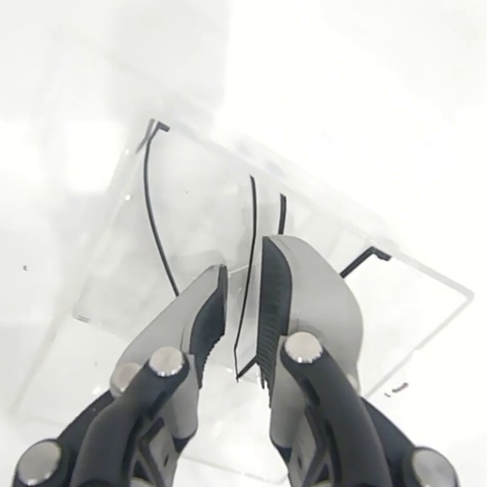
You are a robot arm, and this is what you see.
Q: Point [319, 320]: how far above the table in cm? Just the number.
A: 4.4
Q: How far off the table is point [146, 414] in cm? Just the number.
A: 6.6
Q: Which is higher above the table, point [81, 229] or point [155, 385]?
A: point [155, 385]
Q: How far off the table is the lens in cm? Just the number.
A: 11.7
